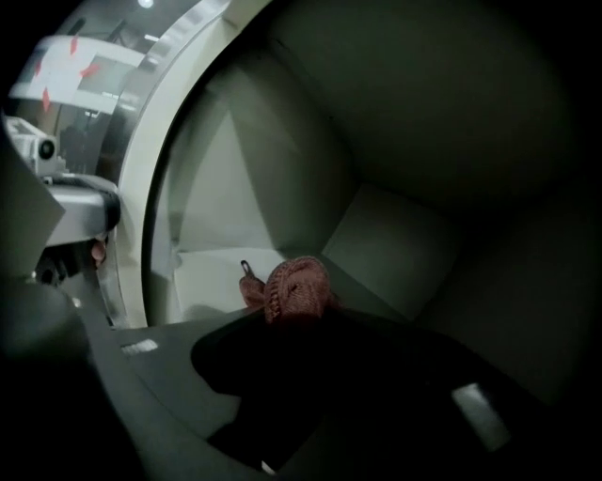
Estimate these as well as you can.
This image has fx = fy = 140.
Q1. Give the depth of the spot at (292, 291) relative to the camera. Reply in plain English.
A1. Along the camera's viewing axis, the spot at (292, 291) is 87 millimeters out.

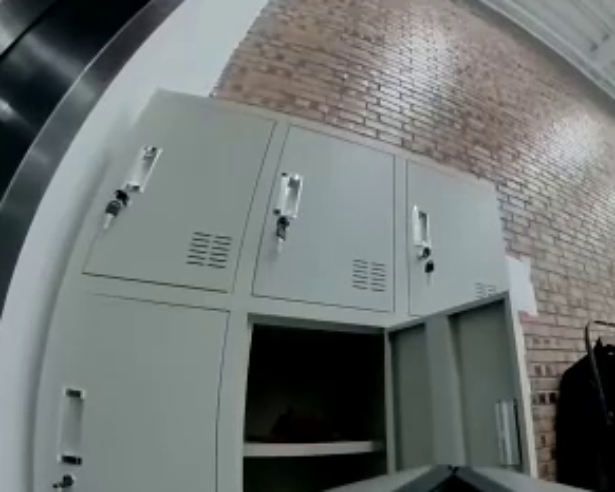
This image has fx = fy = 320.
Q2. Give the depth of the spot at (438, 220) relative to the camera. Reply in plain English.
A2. Along the camera's viewing axis, the spot at (438, 220) is 710 millimeters out.

